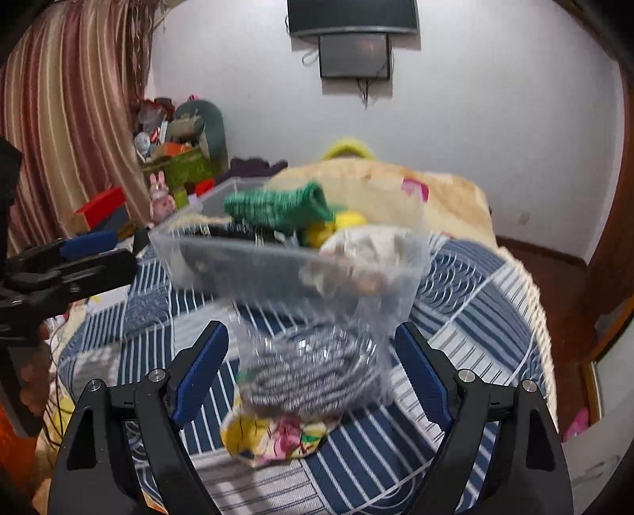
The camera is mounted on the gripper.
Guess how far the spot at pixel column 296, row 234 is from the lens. 25.4 cm
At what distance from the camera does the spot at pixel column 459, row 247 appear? 24.0 cm
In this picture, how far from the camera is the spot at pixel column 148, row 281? 28.5 cm
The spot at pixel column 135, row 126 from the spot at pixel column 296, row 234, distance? 210.8 cm
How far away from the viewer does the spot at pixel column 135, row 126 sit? 138.7 cm
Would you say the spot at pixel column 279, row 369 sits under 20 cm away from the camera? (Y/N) Y
